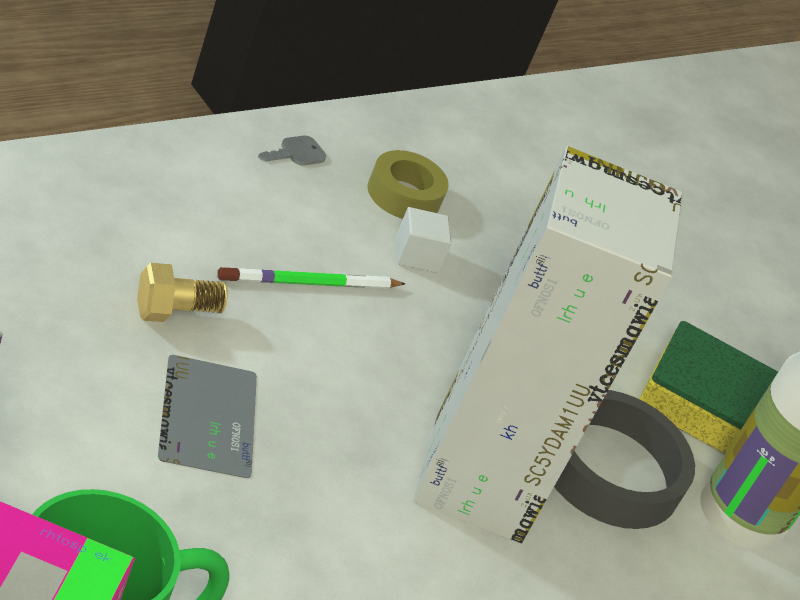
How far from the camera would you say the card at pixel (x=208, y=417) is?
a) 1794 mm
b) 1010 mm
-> b
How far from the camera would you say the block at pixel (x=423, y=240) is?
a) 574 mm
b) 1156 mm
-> b
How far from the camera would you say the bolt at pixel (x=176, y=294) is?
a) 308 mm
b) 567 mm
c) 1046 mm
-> c
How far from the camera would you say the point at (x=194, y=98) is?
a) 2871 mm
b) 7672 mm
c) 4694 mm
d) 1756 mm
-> a
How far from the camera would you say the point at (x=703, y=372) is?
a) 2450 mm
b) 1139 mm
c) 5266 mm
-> b
